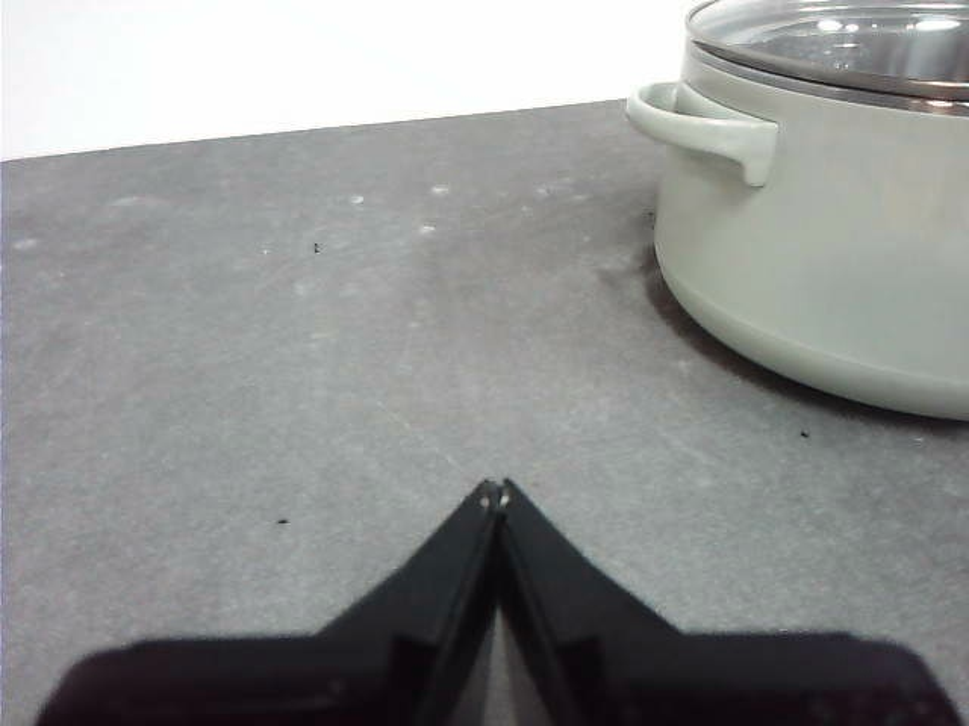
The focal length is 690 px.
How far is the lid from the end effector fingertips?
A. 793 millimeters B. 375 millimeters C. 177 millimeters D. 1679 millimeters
B
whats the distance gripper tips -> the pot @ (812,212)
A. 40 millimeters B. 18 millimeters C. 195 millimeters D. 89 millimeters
C
